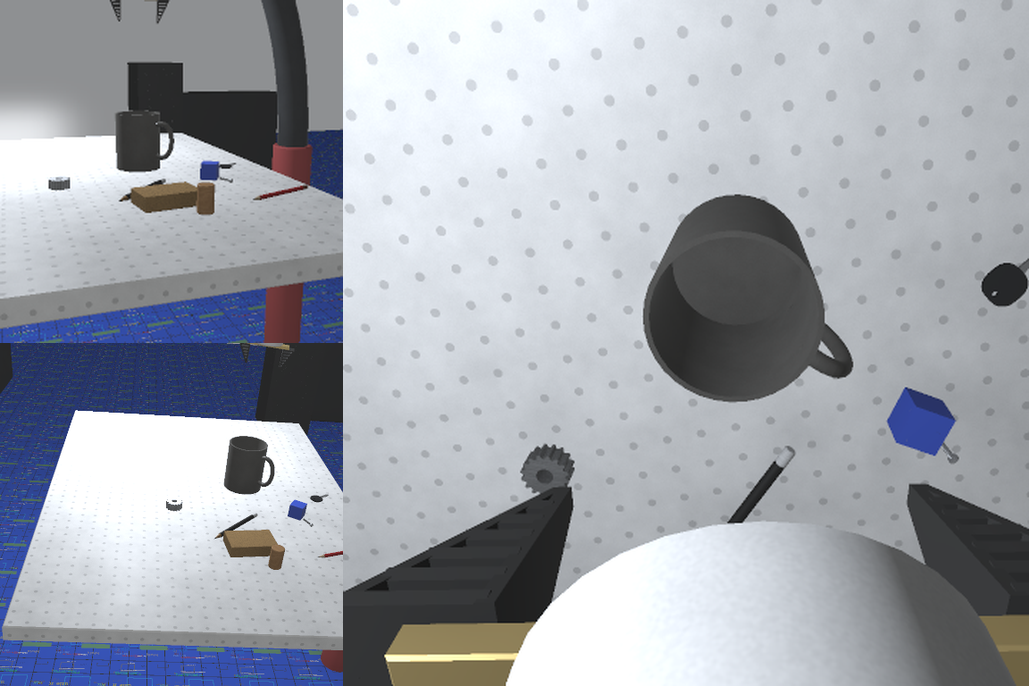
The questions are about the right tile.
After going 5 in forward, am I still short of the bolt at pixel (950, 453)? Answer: Yes
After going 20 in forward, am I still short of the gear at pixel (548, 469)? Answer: No
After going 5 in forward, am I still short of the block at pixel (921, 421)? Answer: Yes
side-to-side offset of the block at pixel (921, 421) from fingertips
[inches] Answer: right 5.2
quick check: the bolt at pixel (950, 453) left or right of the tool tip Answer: right
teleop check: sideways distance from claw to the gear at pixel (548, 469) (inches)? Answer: left 5.1
